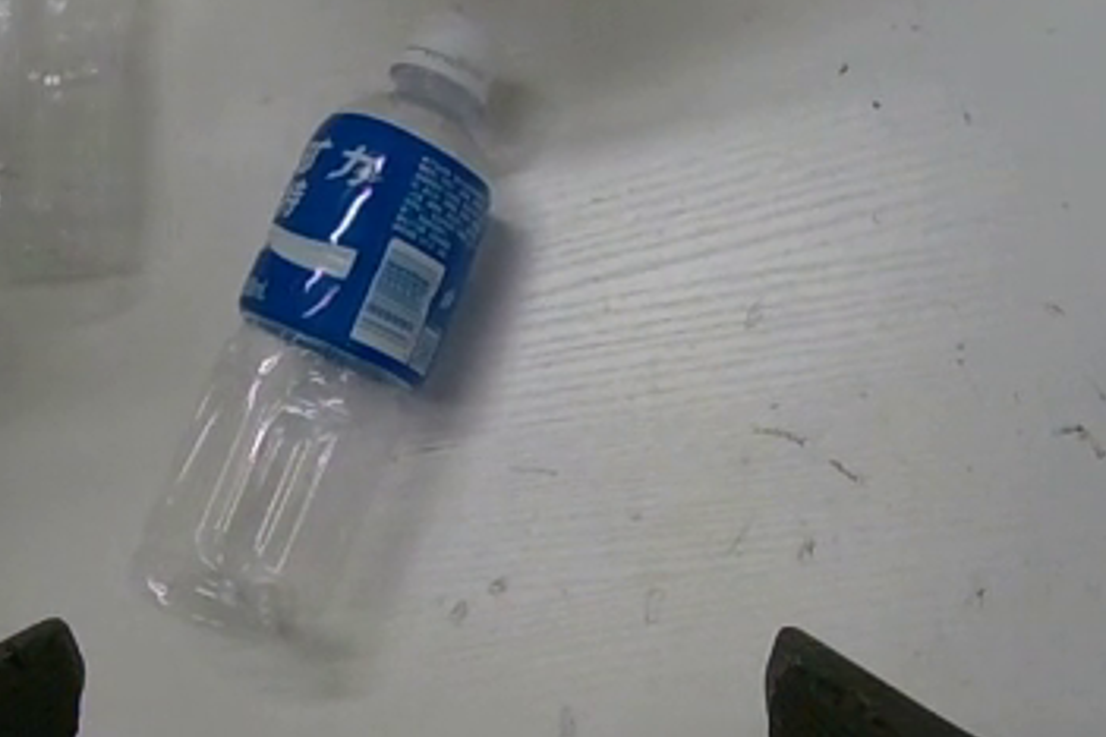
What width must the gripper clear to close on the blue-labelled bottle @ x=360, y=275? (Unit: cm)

Something like 6.1 centimetres.

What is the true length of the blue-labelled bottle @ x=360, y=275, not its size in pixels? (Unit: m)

Maybe 0.219 metres.

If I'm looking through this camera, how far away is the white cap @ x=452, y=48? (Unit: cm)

38.8 centimetres or so.

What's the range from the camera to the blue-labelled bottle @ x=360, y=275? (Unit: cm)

Maybe 36.8 centimetres.

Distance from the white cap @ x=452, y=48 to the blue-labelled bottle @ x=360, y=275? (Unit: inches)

I'd say 3.3 inches.

